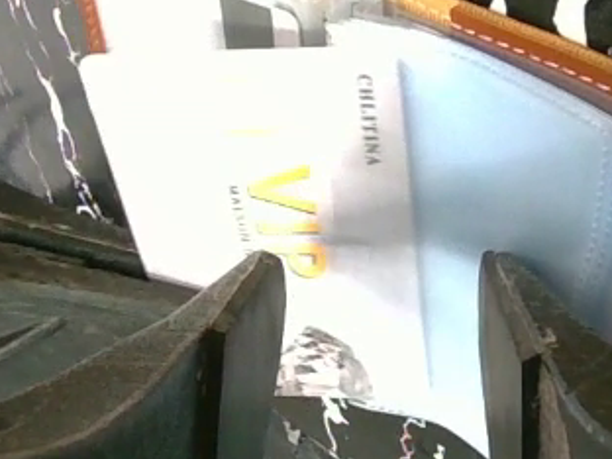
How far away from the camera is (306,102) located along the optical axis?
0.145 m

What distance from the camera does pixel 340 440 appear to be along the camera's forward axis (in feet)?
0.836

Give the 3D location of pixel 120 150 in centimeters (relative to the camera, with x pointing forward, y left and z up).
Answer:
(15.9, 3.3, 1.5)

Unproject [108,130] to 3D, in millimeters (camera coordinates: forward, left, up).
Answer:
(156, 34, 18)

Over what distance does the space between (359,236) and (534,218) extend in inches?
1.48

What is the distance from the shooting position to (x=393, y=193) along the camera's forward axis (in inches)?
5.94

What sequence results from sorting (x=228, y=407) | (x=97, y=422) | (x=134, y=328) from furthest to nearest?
(x=134, y=328), (x=228, y=407), (x=97, y=422)

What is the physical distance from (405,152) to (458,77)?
0.78 inches

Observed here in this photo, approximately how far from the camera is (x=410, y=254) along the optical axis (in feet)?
0.516

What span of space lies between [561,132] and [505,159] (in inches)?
0.52

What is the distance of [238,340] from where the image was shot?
0.117 meters

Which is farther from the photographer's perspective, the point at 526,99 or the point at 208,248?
the point at 208,248

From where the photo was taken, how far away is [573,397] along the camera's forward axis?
79mm

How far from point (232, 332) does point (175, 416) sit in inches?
1.01

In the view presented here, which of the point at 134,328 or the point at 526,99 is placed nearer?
the point at 526,99

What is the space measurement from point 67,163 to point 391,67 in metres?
0.209

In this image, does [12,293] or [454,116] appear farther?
[12,293]

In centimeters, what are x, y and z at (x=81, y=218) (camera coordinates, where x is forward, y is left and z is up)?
(18.4, 4.6, 0.3)

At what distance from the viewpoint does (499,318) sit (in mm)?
118

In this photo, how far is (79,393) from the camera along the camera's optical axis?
89 millimetres

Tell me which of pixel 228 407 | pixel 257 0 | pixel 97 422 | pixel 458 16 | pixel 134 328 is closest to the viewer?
pixel 97 422

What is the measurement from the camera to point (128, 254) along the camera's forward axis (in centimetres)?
17.8

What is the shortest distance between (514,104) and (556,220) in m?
0.020
